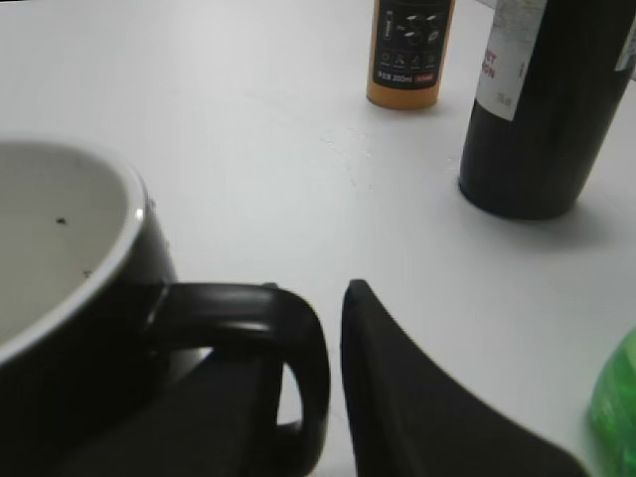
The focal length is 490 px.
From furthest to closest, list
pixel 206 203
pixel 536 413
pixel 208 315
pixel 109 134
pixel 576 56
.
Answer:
pixel 109 134 > pixel 206 203 > pixel 576 56 > pixel 536 413 > pixel 208 315

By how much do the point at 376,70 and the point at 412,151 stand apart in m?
0.084

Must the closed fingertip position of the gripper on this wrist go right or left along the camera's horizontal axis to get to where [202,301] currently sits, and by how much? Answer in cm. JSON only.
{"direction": "left", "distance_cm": 2.0}

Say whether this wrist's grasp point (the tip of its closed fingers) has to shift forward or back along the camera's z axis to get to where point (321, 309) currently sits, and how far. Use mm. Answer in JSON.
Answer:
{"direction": "forward", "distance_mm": 65}

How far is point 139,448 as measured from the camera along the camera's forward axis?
0.199ft

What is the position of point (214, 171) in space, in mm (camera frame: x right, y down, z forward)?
(-60, -28, 276)

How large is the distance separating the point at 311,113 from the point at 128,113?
0.127m

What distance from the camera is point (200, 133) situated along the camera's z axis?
31.6cm

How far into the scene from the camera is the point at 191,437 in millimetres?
63

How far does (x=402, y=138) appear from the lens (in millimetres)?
309

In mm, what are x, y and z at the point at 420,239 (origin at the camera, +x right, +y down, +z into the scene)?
(46, 9, 222)

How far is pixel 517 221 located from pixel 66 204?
0.635ft

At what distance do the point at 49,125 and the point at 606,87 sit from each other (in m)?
0.322

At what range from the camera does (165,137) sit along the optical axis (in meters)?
0.311

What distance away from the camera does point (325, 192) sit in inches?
10.09

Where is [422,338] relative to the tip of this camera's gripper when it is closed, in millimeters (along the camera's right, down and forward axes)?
(38, 16, 53)

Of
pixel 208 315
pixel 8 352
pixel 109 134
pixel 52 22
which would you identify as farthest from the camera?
pixel 52 22

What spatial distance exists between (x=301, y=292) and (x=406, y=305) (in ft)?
0.136

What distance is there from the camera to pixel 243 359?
0.277ft

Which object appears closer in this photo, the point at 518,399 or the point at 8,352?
the point at 8,352

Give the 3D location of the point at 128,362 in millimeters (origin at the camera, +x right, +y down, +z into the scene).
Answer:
(-32, 24, 82)

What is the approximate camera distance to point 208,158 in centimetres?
28.8

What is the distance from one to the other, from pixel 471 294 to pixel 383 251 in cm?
4.2

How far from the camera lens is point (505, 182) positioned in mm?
228

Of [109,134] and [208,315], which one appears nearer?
[208,315]

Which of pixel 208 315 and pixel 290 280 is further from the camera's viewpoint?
pixel 290 280

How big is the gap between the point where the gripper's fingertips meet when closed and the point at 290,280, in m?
0.080
